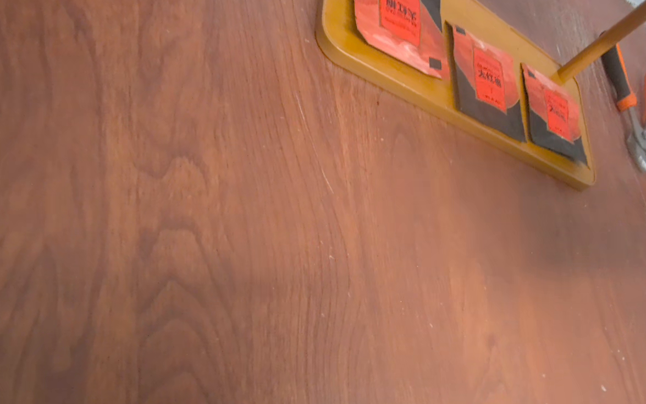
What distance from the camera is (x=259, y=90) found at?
0.749ft

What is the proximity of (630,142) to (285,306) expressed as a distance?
1.567 feet

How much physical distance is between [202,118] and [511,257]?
0.223 meters

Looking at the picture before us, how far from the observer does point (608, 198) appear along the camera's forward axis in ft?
1.163

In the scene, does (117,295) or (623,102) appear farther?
(623,102)

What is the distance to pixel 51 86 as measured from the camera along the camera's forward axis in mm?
189

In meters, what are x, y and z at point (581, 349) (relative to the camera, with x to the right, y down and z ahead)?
(0.207, 0.110, 0.255)

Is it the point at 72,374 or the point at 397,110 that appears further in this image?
the point at 397,110

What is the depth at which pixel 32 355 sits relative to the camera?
14.8 centimetres

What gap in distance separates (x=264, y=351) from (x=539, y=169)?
0.929ft

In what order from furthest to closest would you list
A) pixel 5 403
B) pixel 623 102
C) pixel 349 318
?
pixel 623 102
pixel 349 318
pixel 5 403

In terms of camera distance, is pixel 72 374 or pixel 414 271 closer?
pixel 72 374

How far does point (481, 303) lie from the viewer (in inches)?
9.17

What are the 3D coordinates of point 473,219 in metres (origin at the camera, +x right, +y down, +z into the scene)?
(0.111, 0.012, 0.260)

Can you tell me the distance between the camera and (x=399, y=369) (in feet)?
0.632

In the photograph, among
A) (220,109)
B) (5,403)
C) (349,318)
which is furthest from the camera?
(220,109)

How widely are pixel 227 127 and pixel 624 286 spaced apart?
373 millimetres

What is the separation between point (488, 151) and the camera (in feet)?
0.967

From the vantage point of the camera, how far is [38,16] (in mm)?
199

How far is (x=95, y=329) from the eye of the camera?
15.7 centimetres

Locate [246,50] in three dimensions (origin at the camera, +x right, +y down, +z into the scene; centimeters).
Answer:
(-4.1, -7.9, 23.6)

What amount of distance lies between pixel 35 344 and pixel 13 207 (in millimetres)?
50

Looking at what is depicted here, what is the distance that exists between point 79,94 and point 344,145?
0.128 metres
